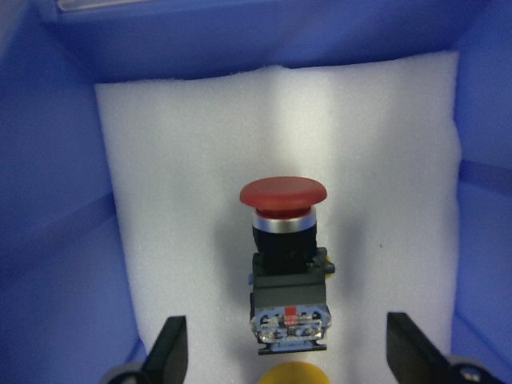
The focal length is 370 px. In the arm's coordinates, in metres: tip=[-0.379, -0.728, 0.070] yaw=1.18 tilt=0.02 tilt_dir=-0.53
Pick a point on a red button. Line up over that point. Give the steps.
Red button: at (286, 196)
Going straight down, the gripper lands at: (282, 309)
Gap right in the picture ≈ 0.002 m
Gap up in the picture ≈ 0.054 m
Picture right, in the arm's axes = (cos(yaw), sin(yaw)) = (cos(1.18), sin(1.18)) = (0.381, 0.925)
Picture up, in the arm's axes = (-sin(yaw), cos(yaw)) = (-0.925, 0.381)
Move = gap right · picture right + gap up · picture up = 0.002 · (0.381, 0.925) + 0.054 · (-0.925, 0.381) = (-0.049, 0.022) m
Goal = tip + move = (-0.379, -0.728) + (-0.049, 0.022) = (-0.428, -0.706) m
Distance to move = √((-0.049)² + 0.022²) = 0.054 m
Already lined up (within 0.02 m)? 0.054 ≥ 0.02, so no
